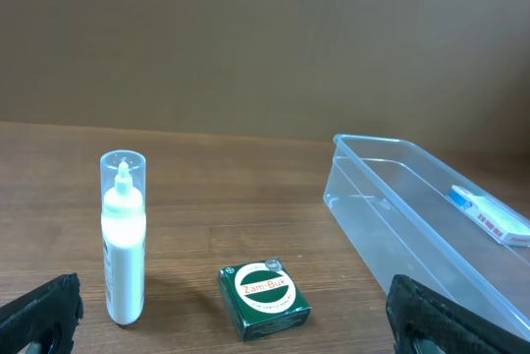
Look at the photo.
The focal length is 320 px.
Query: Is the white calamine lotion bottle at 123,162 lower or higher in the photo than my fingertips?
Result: The white calamine lotion bottle at 123,162 is higher in the photo.
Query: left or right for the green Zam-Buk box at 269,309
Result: It's right for the green Zam-Buk box at 269,309.
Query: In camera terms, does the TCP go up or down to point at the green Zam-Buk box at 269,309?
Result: Head down to aim at the green Zam-Buk box at 269,309.
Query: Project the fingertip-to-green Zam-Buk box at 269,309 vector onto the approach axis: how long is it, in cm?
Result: I'd say 12.1 centimetres.
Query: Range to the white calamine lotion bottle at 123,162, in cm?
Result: Its depth is about 20.6 centimetres.
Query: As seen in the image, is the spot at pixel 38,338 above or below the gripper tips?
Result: The spot at pixel 38,338 appears below the gripper tips in the image.
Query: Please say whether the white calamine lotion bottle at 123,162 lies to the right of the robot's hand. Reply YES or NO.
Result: NO
